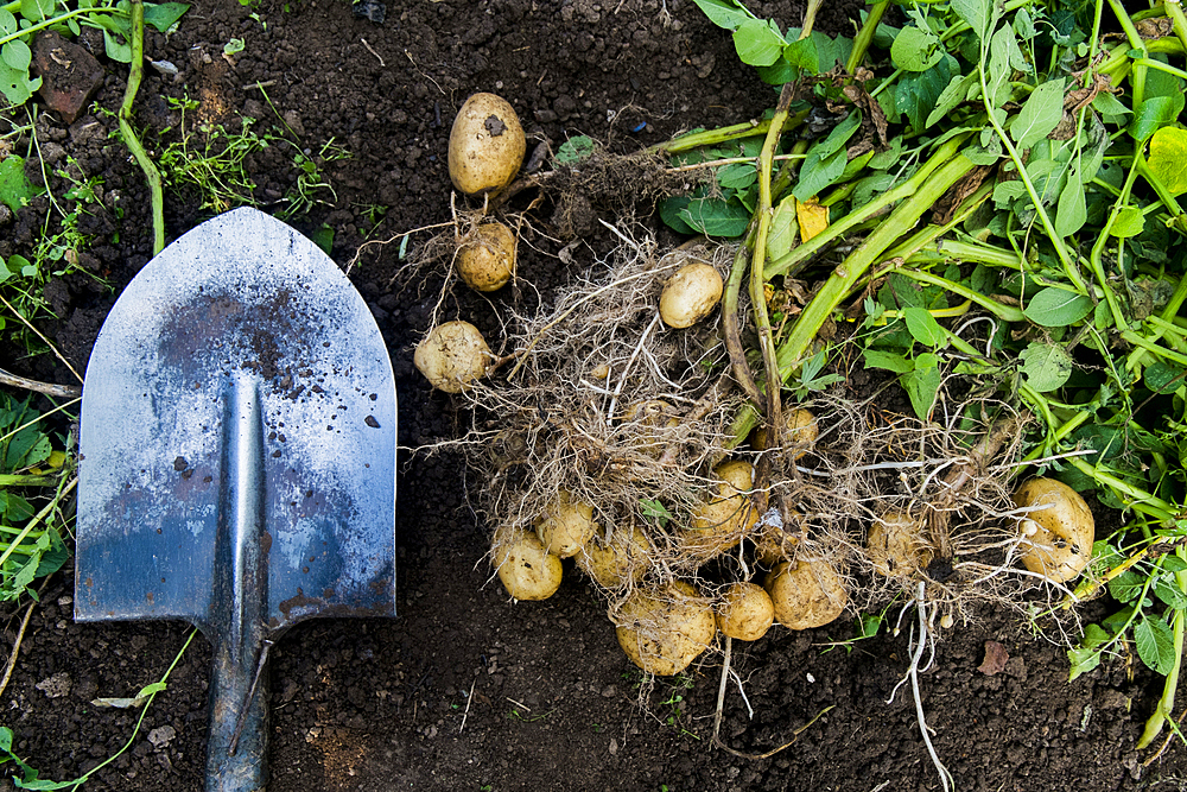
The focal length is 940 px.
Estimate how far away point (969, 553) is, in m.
0.627
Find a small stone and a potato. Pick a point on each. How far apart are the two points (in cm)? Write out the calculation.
Small stone: at (65, 75), depth ~ 62.9 cm
Potato: at (1055, 528), depth ~ 60.4 cm
Offset in the image plane ~ 71.7 cm
Depth offset = 62.9 - 60.4 = 2.5 cm
Straight-line distance = sqrt(offset in the image plane**2 + depth offset**2) = sqrt(71.7**2 + 2.5**2) = 71.7 cm
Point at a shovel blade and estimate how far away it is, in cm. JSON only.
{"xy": [228, 398], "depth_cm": 59.9}
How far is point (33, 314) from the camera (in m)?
0.629
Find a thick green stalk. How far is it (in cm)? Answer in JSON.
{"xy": [868, 259], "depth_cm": 58.7}
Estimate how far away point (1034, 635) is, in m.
0.662
